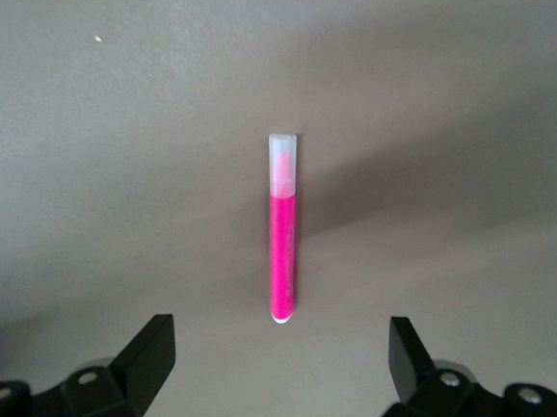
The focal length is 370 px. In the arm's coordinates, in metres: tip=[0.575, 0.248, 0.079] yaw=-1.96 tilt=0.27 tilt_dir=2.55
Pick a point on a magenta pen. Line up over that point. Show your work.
Magenta pen: at (280, 237)
Going straight down, the gripper lands at: (300, 230)
Error right in the image ≈ -0.012 m
Error up in the image ≈ 0.000 m
Image right, in the arm's axes = (cos(yaw), sin(yaw)) = (cos(-1.96), sin(-1.96)) = (-0.379, -0.925)
Image up, in the arm's axes = (-sin(yaw), cos(yaw)) = (0.925, -0.379)
Move = error right × image right + error up × image up = -0.012 × (-0.379, -0.925) + 0.000 × (0.925, -0.379) = (0.005, 0.011) m
Target = tip + move = (0.575, 0.248) + (0.005, 0.011) = (0.580, 0.259) m
Distance to move = √(0.005² + 0.011²) = 0.012 m
Lined up already (within 0.02 m)? 0.012 < 0.02, so yes
